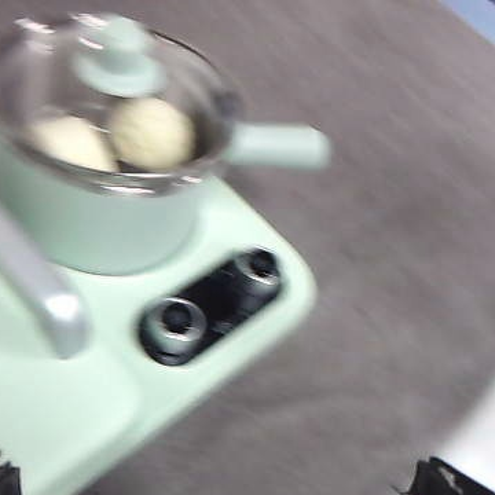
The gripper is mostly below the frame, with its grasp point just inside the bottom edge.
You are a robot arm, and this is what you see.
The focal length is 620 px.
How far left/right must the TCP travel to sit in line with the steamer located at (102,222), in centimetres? That's 7.3 centimetres to the left.
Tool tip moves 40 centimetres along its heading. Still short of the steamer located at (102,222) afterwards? No
